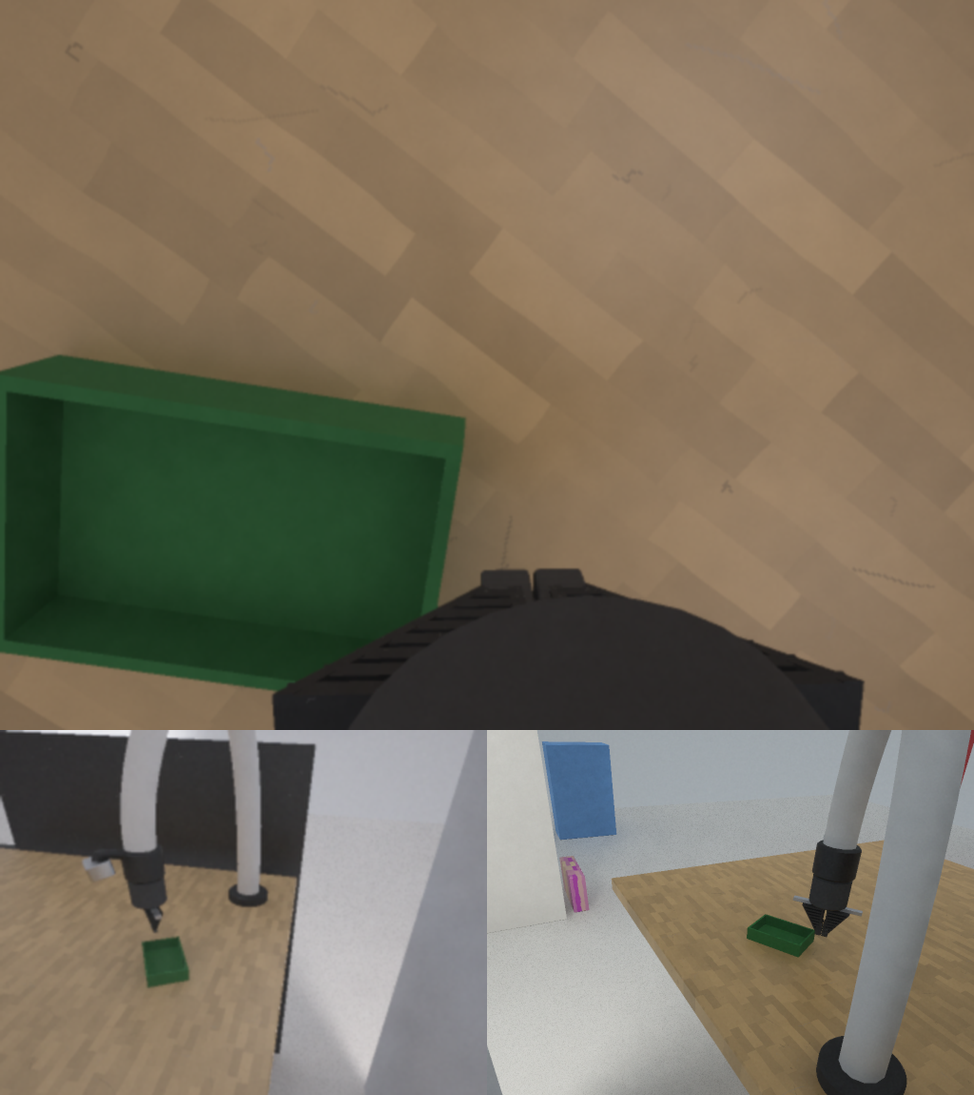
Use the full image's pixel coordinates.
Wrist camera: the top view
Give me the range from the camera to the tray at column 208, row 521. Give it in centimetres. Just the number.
15.4
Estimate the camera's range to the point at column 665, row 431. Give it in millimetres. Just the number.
154
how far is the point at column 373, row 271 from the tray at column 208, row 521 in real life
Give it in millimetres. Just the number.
73
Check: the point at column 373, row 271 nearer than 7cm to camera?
no
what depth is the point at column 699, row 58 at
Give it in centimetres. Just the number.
13.7
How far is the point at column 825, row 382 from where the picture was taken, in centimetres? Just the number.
15.2
